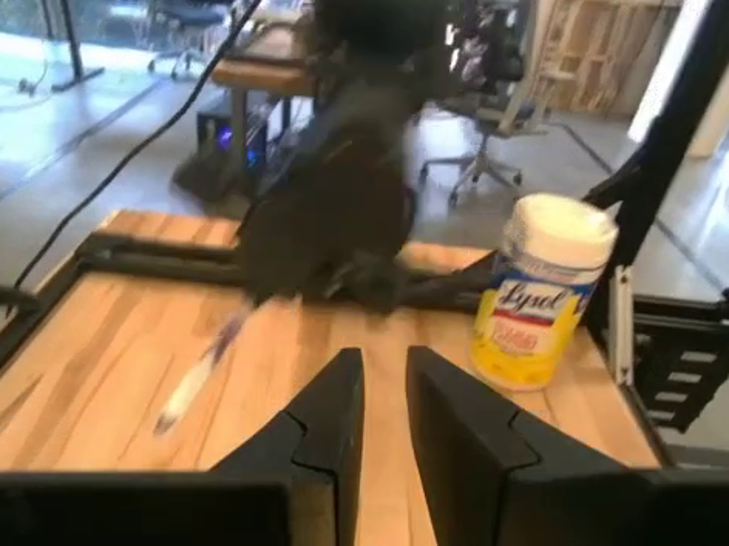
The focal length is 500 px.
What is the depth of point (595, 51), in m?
4.59
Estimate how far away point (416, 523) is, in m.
0.45
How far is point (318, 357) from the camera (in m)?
0.62
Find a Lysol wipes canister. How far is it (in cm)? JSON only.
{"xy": [561, 235], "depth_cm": 49.1}
